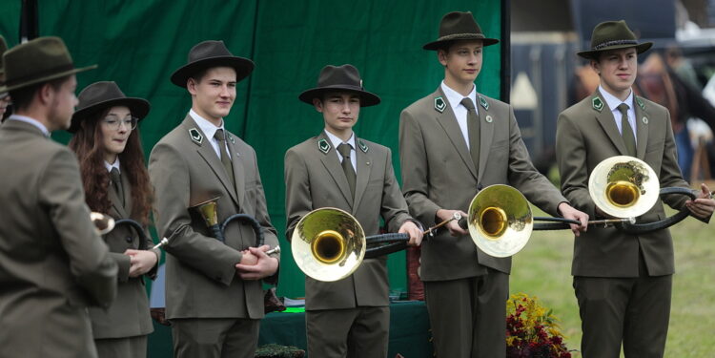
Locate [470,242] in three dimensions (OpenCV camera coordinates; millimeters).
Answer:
(618, 349, 12170)

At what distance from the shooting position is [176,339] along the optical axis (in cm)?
1090

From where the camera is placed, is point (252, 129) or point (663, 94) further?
point (663, 94)

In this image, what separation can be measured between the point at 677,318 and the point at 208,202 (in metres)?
14.6

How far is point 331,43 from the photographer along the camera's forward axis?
15.5 meters

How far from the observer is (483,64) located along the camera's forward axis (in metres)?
15.8

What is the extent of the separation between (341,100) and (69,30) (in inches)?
84.7

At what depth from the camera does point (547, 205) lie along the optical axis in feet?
41.0

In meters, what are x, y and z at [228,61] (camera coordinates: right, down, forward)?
(-0.66, -0.59, 11.29)

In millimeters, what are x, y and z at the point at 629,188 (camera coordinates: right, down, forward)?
(1516, 53, 12396)

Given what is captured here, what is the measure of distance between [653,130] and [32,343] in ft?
19.6

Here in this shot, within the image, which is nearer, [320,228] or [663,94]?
[320,228]

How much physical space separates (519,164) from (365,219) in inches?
41.8

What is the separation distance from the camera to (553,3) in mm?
44526

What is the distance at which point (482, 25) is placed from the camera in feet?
51.1

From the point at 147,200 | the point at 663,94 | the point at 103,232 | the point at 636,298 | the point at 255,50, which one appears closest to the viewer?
the point at 103,232

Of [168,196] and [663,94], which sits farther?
[663,94]

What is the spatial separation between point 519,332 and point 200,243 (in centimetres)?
453

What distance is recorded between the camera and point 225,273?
34.9ft

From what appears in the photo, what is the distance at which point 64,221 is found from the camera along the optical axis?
25.2ft

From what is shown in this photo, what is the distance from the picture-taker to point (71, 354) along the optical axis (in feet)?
26.2

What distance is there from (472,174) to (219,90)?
1.82 m

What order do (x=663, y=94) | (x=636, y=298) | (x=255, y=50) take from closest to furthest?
1. (x=636, y=298)
2. (x=255, y=50)
3. (x=663, y=94)
